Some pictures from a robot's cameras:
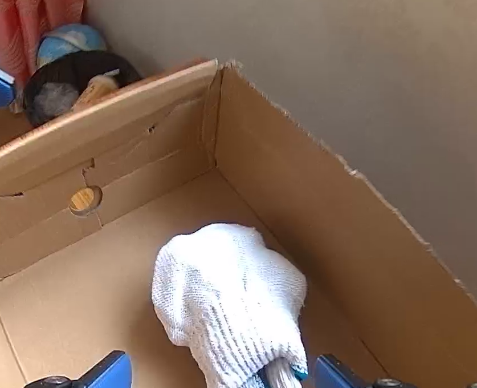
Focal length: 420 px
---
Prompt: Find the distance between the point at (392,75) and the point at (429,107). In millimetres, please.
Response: about 56 mm

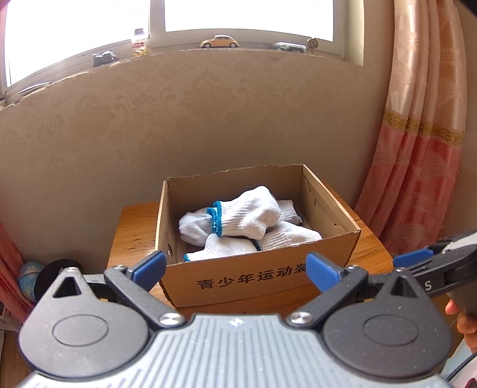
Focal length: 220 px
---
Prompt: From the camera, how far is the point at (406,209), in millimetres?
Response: about 802 mm

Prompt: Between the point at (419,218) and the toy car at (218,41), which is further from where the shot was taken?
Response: the point at (419,218)

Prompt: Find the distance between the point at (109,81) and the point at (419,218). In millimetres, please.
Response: about 1311 mm

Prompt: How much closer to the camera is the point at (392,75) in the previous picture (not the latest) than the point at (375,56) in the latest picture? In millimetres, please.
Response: 118 mm

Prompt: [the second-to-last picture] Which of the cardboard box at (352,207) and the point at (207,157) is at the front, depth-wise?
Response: the cardboard box at (352,207)

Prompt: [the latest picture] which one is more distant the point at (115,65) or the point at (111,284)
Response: the point at (115,65)

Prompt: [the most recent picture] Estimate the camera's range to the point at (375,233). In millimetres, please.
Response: about 926 mm

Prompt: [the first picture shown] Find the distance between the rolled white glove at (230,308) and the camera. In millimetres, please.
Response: about 234 mm

